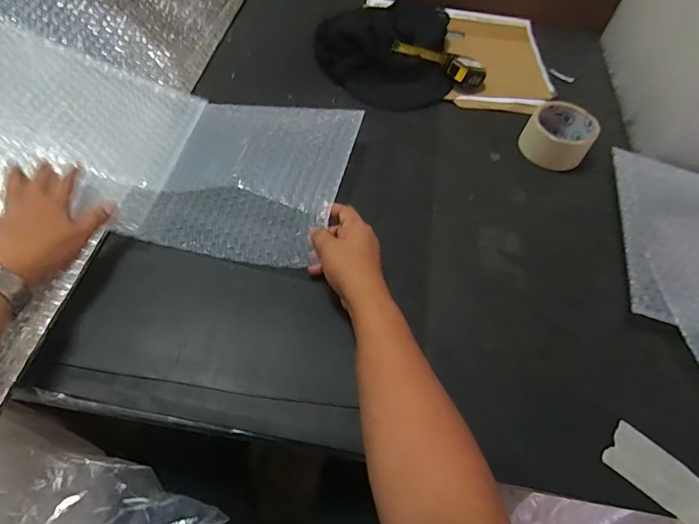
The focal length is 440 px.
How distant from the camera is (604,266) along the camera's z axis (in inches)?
19.43

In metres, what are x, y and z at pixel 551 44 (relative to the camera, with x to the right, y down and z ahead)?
(0.355, -0.382, 0.777)

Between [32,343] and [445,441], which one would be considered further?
[32,343]

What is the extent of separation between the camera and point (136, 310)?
1.415ft

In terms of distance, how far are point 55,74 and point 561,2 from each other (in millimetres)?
810

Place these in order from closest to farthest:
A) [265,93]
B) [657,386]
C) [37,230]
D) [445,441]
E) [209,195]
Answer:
[445,441], [37,230], [657,386], [209,195], [265,93]

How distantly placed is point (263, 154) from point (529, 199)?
33.2cm

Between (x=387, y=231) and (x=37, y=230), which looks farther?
(x=387, y=231)

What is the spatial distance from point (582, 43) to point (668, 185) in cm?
35.2

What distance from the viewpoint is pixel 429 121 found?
0.649m

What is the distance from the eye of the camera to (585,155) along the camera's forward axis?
594 mm

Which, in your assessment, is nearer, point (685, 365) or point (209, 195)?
point (685, 365)

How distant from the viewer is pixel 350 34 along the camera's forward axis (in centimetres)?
61.2

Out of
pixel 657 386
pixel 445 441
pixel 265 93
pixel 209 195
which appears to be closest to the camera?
pixel 445 441

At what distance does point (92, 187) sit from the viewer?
473 millimetres

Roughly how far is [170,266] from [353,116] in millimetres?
288

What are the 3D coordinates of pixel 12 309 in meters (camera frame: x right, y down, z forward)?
(-0.272, 0.038, 0.342)

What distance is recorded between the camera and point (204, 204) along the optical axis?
1.680 feet

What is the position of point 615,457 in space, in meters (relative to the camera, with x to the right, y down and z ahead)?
(0.237, 0.175, 0.397)

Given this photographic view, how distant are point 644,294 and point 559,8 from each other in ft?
1.930

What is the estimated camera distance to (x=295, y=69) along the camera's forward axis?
0.661 m

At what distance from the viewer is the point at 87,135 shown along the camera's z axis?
0.499 meters

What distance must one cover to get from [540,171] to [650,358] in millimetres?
268
